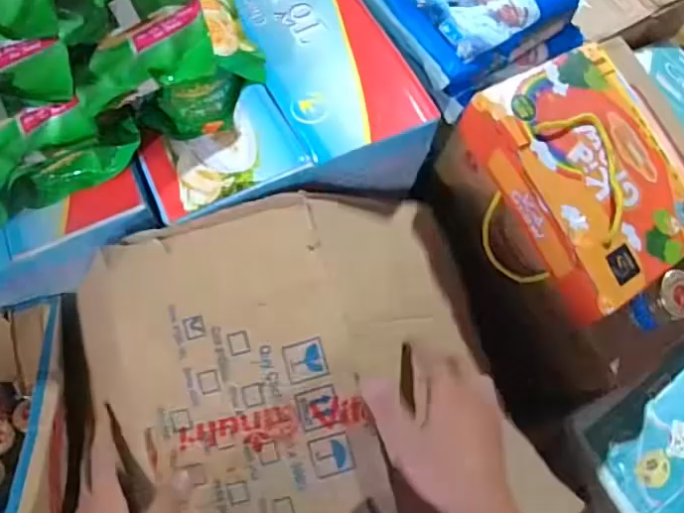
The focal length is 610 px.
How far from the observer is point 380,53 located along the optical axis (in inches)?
23.84

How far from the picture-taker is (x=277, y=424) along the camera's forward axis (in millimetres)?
498

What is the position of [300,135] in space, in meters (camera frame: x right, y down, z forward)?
(-0.038, -0.115, 0.571)

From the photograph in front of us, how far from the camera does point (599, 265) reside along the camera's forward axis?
0.55 metres

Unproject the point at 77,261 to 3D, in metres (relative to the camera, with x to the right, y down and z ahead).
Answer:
(-0.251, 0.005, 0.545)

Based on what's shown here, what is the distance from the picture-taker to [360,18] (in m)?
0.61

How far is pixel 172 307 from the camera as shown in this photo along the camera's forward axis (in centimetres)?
50.7

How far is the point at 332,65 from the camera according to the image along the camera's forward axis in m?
0.60

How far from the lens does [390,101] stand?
58.9cm

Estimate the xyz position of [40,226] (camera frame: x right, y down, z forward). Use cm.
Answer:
(-28.3, -2.9, 52.6)

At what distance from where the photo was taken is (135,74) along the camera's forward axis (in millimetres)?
413

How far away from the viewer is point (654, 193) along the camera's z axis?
58.3 cm
